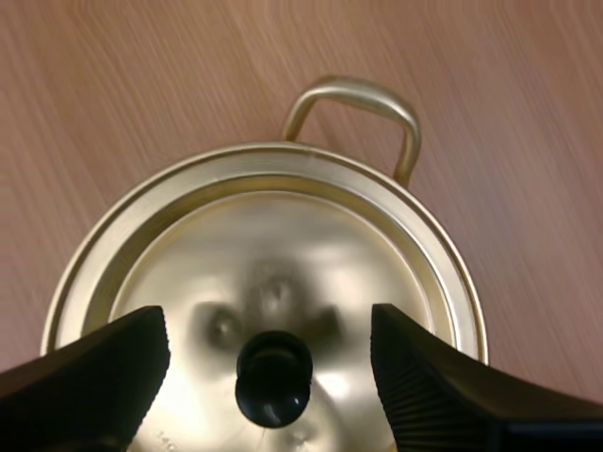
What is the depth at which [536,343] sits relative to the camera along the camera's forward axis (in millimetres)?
217

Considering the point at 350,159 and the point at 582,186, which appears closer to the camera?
the point at 350,159

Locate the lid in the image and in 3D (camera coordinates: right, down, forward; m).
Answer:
(282, 235), at (-0.010, 0.004, 0.147)

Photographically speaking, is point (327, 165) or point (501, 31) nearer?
point (327, 165)

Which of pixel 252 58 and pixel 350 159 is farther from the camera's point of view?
pixel 252 58

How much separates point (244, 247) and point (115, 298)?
0.191 feet

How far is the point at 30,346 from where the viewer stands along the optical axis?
207 mm

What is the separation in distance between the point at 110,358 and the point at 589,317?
0.839 feet

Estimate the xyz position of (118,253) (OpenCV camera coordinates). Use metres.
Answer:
(-0.075, 0.011, 0.144)

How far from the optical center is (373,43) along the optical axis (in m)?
0.228

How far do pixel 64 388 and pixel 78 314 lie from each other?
79mm

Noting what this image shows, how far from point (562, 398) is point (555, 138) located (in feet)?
0.712

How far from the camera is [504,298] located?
0.717 ft

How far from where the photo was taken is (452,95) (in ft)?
0.745

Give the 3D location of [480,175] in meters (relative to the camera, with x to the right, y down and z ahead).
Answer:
(0.105, -0.030, 0.224)

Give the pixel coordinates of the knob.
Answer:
[274, 378]

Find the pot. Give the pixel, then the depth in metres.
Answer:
[444, 274], 0.150 metres

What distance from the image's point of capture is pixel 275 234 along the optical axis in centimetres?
14.7

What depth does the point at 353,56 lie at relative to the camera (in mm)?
227

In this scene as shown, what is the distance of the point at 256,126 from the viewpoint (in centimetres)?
22.2
